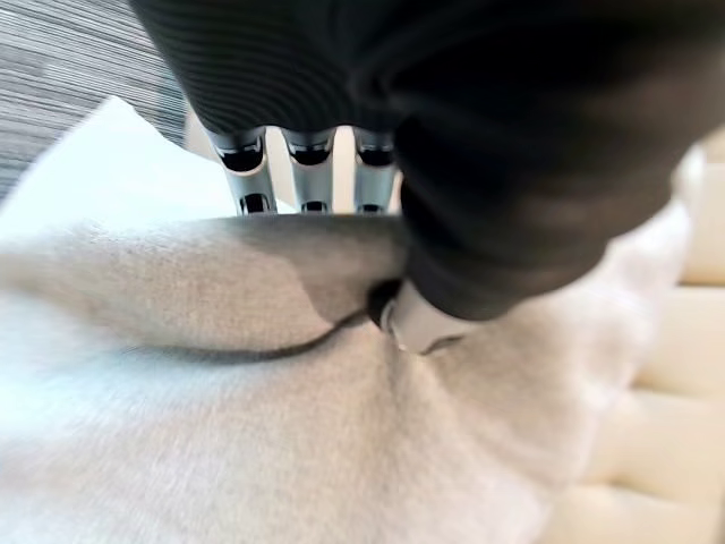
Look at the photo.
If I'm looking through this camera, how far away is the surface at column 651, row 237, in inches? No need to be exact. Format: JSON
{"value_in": 6}
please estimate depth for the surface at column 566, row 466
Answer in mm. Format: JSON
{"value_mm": 122}
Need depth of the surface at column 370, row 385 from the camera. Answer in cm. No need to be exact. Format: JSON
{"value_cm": 12}
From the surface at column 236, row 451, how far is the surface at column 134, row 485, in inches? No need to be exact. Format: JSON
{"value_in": 1}
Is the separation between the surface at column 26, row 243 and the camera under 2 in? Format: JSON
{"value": false}
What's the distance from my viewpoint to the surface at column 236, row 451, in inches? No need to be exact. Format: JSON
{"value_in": 4}
